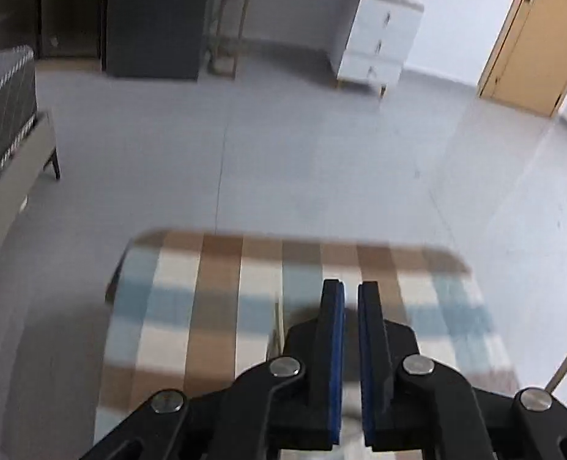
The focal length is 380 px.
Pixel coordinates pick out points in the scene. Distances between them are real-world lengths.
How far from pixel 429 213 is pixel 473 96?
64.03 inches

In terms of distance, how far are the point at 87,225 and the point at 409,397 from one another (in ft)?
3.665

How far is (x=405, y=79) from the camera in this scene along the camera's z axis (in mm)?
2281

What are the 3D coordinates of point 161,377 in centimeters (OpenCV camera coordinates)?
(-15.6, 18.3, 42.7)

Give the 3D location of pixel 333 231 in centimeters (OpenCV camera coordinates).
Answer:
(15.4, 0.6, 117.1)

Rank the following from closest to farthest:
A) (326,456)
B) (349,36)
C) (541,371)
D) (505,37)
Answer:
(326,456)
(541,371)
(349,36)
(505,37)

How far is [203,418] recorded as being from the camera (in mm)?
73

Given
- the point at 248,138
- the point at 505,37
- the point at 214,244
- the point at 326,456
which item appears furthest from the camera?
the point at 505,37

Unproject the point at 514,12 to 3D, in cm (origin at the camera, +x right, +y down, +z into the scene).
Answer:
(153.2, -149.4, 189.9)

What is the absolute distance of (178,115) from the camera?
58.61 inches

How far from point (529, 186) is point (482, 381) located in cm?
155.8

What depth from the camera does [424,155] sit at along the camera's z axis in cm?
161.2

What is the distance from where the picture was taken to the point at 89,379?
2.350 ft

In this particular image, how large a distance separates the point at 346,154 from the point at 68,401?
4.275 ft

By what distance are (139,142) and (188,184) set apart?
0.310 meters

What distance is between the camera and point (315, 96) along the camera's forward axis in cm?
182.7

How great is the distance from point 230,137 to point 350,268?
990 millimetres

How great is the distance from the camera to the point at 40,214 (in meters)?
0.990

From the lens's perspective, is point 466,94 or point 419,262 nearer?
point 419,262

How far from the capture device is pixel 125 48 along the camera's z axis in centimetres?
153.2

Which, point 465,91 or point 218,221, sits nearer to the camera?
point 218,221

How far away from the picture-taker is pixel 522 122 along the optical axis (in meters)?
2.282
